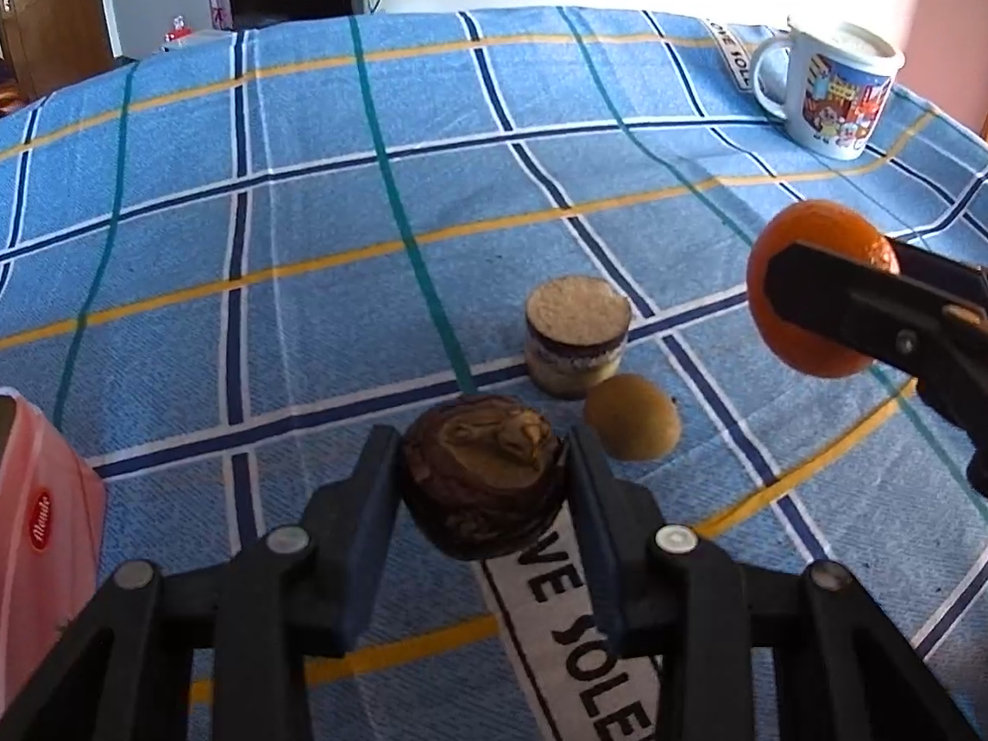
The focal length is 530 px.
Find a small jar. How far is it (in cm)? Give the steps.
Position in the image: (575, 314)
Edge pixels: (576, 398), (579, 275)
Size in the image = √((579 - 576)² + (398 - 275)²) = 123 px
True size ≈ 4.0 cm
Distance from the camera = focal length × true size / size in the image = 530 × 4.0 / 123 = 17.2 cm
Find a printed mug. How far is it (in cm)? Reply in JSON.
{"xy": [844, 69], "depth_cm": 27.7}
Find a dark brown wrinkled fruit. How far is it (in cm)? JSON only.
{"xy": [480, 458], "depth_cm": 10.3}
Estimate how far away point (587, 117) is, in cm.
31.8
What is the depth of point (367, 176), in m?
0.267
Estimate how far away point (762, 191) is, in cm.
27.3
